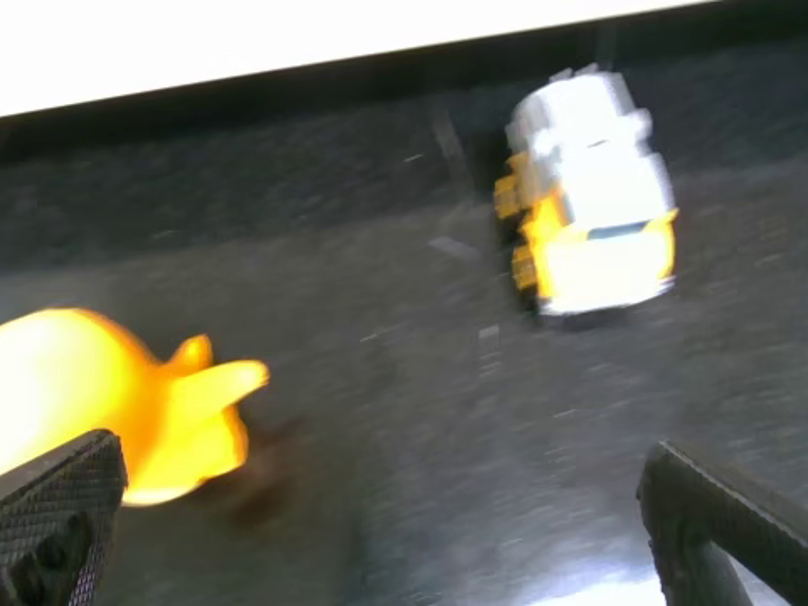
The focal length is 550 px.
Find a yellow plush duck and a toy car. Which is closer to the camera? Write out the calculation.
Yellow plush duck: pixel (54, 377), depth ≈ 16.5 cm
Toy car: pixel (586, 211), depth ≈ 23.2 cm
Compare the depths: 16.5 < 23.2
Closer: yellow plush duck
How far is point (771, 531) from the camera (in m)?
0.068
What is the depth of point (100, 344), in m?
0.178
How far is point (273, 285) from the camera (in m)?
0.311
